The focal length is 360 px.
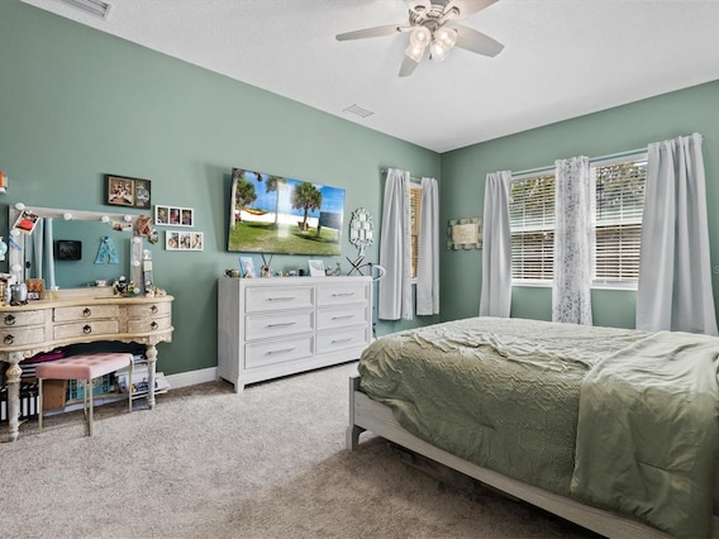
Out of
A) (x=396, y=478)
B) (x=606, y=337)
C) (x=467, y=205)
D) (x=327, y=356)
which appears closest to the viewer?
(x=396, y=478)

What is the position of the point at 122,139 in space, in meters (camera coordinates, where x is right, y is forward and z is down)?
(-1.91, 2.89, -1.05)

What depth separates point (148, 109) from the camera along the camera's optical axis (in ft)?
9.91

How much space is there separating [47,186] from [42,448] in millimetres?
1761

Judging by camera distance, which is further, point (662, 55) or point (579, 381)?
point (662, 55)

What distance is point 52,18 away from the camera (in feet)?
8.47

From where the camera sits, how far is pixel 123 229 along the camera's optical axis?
9.51 ft

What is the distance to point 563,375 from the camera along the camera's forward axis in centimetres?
149

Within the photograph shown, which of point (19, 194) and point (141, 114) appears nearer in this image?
point (19, 194)

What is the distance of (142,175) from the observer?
118 inches

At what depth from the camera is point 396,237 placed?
190 inches

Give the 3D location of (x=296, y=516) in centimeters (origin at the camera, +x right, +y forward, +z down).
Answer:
(-27, 156, 107)

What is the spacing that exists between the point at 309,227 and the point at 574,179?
3.06m

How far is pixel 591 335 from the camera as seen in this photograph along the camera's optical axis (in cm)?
237

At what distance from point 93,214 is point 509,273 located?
448cm

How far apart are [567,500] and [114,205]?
134 inches

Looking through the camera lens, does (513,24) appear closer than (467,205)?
Yes

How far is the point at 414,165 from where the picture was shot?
527cm

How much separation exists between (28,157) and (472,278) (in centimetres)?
482

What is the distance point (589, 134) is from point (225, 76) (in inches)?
156

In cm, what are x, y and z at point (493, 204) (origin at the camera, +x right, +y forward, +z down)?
(178, 485, -87)

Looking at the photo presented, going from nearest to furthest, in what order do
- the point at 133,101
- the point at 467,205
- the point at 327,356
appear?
the point at 133,101, the point at 327,356, the point at 467,205

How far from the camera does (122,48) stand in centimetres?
288
